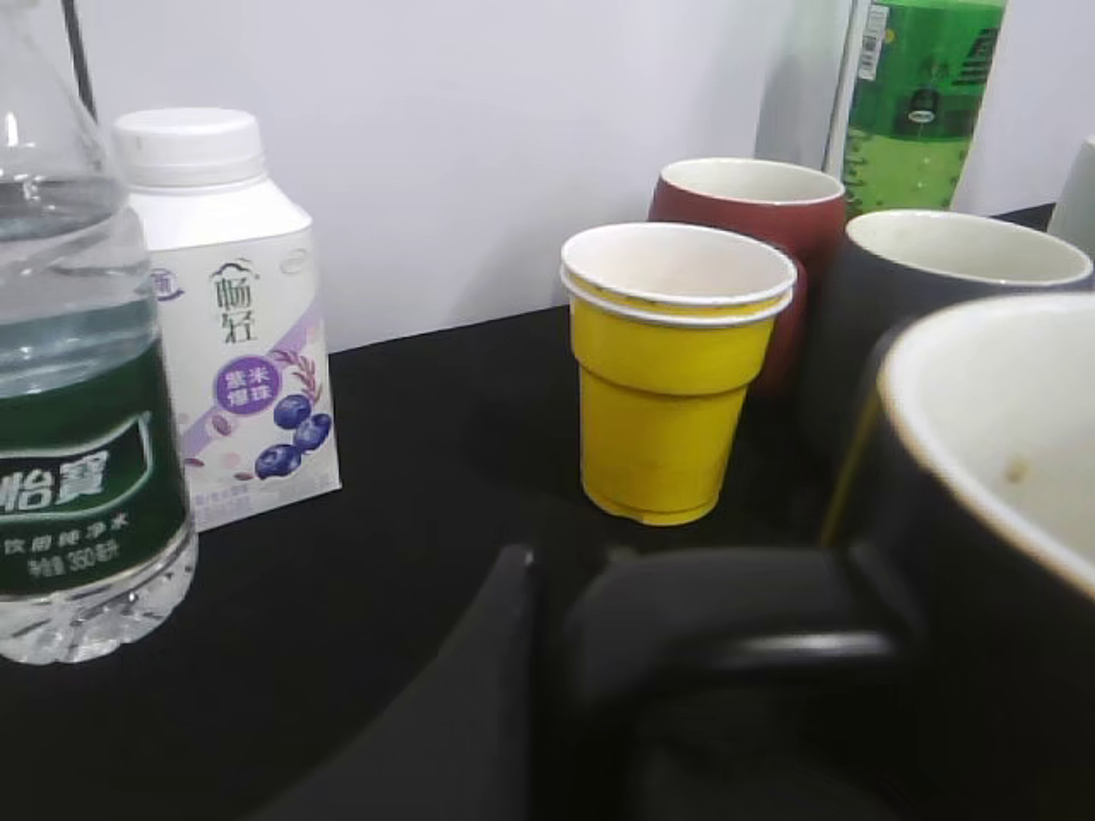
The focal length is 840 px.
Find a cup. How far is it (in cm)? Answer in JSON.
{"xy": [674, 303], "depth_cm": 23.9}
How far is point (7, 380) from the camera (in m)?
0.182
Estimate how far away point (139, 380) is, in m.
0.203
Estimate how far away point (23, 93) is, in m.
0.176
